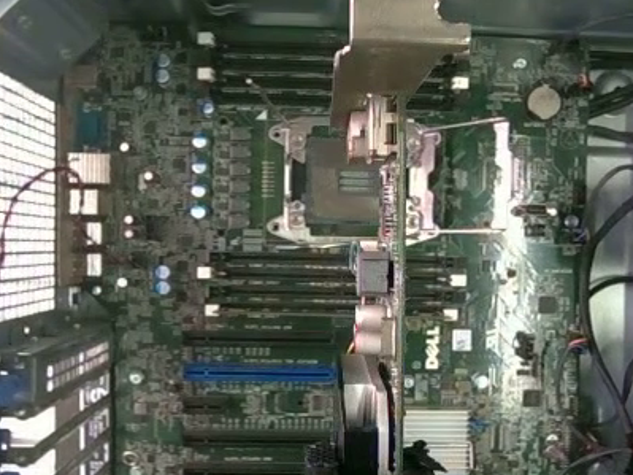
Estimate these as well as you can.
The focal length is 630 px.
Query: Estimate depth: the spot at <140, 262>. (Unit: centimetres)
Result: 37.8 centimetres
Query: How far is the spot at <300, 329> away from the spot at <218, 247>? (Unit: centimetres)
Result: 7.0 centimetres
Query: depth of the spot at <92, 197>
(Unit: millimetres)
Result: 351 millimetres
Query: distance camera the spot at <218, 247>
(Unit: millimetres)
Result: 379 millimetres
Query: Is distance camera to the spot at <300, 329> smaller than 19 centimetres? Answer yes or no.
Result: no
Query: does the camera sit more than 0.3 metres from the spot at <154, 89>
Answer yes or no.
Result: yes
